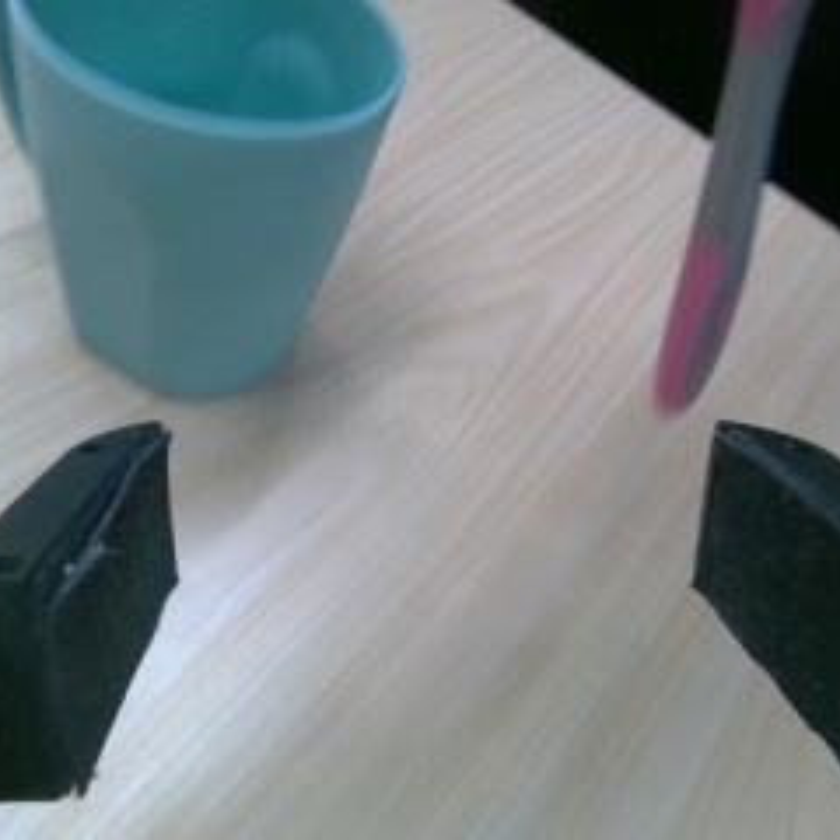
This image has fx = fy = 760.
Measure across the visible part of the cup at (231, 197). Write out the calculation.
Physical span ≈ 7.5 cm
Endpoints: (43, 197), (358, 197)
Span in pixels = 358 - 43 = 315 px
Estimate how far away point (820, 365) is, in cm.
32.6
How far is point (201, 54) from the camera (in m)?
0.214
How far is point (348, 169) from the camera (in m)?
0.171
